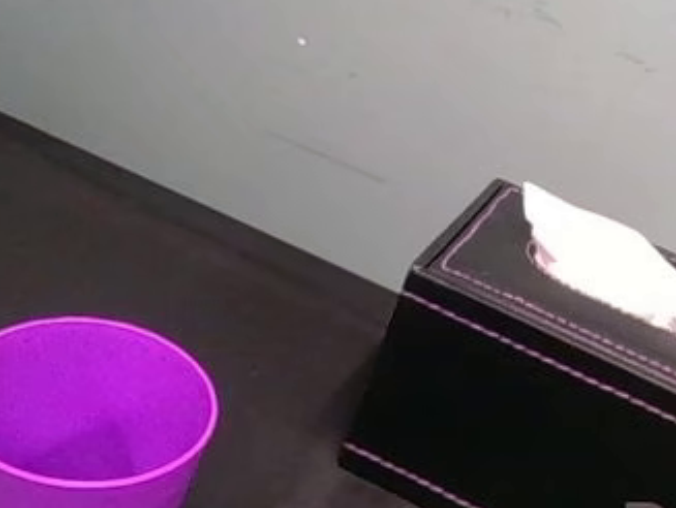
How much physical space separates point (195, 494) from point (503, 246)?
14.8 centimetres

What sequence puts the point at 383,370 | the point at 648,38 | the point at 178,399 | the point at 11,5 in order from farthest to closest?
the point at 11,5 → the point at 648,38 → the point at 383,370 → the point at 178,399

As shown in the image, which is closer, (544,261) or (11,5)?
(544,261)

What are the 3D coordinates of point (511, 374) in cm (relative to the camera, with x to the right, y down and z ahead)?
(6.1, 4.2, 27.9)

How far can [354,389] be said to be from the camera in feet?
1.224

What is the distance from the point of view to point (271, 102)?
741 mm

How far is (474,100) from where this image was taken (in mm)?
663

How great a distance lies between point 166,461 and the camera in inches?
9.57

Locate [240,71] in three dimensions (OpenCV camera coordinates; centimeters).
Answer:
(-8.6, -16.4, 74.3)

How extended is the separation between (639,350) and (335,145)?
483mm

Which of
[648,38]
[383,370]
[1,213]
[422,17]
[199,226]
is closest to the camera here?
[383,370]

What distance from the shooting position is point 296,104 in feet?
2.395

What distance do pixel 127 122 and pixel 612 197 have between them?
0.465m

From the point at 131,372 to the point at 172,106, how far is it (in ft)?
1.893

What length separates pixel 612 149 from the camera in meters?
0.629

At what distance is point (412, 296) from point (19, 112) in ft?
2.277

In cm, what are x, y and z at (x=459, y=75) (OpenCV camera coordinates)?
(10.0, -14.6, 66.1)

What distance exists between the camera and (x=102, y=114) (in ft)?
2.693

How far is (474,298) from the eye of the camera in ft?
0.905

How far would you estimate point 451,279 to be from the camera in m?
0.283

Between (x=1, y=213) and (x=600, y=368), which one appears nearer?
(x=600, y=368)

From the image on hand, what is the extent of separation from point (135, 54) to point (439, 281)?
0.584 metres

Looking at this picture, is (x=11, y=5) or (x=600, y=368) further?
(x=11, y=5)
